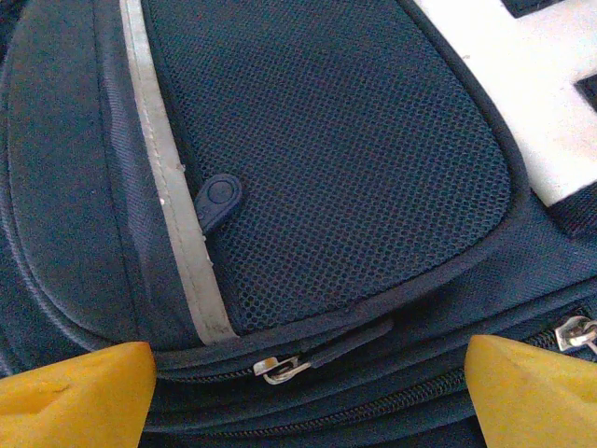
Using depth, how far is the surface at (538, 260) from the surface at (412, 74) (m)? I get 0.074 meters.
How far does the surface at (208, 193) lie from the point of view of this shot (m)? That's 0.114 meters.
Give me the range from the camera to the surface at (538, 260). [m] It's 0.111 meters away.
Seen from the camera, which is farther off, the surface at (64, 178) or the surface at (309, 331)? That would be the surface at (64, 178).
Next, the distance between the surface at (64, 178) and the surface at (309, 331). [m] Around 0.108 meters, point to point.
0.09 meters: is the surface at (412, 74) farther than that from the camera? yep
